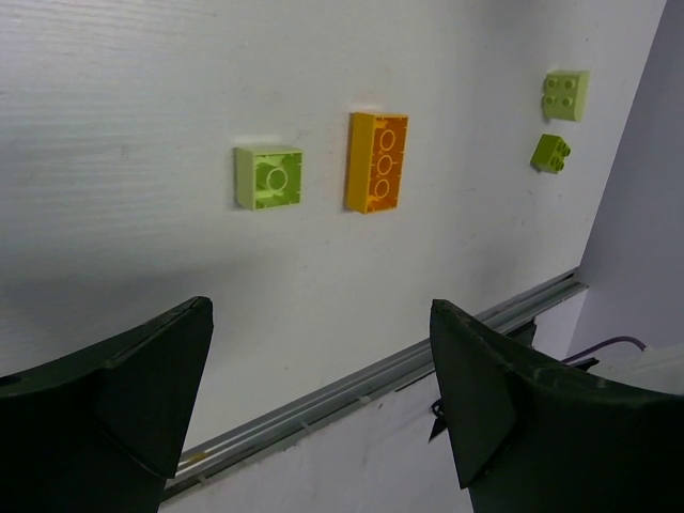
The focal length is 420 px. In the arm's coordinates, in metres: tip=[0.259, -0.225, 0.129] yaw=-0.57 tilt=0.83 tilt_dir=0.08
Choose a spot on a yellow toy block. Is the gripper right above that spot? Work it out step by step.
Yellow toy block: at (378, 134)
Spot straight below the gripper: (187, 226)
Gap right in the picture ≈ 0.121 m
Gap up in the picture ≈ 0.041 m
Picture right, in the arm's axes = (cos(yaw), sin(yaw)) = (cos(-0.57), sin(-0.57)) = (0.842, -0.540)
Picture up, in the arm's axes = (-sin(yaw), cos(yaw)) = (0.540, 0.842)
Move = gap right × picture right + gap up × picture up = 0.121 × (0.842, -0.540) + 0.041 × (0.540, 0.842) = (0.124, -0.031) m
Target = tip + move = (0.259, -0.225) + (0.124, -0.031) = (0.383, -0.256) m
Distance to move = √(0.124² + (-0.031)²) = 0.128 m
Lined up (within 0.02 m)? 0.128 ≥ 0.02, so no
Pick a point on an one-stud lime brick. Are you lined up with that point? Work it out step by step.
One-stud lime brick: at (269, 170)
Spot straight below the gripper: (187, 226)
Gap right in the picture ≈ 0.040 m
Gap up in the picture ≈ 0.028 m
Picture right, in the arm's axes = (cos(yaw), sin(yaw)) = (cos(-0.57), sin(-0.57)) = (0.842, -0.540)
Picture up, in the arm's axes = (-sin(yaw), cos(yaw)) = (0.540, 0.842)
Move = gap right × picture right + gap up × picture up = 0.040 × (0.842, -0.540) + 0.028 × (0.540, 0.842) = (0.049, 0.002) m
Target = tip + move = (0.259, -0.225) + (0.049, 0.002) = (0.308, -0.223) m
Distance to move = √(0.049² + 0.002²) = 0.049 m
Lined up (within 0.02 m)? 0.049 ≥ 0.02, so no
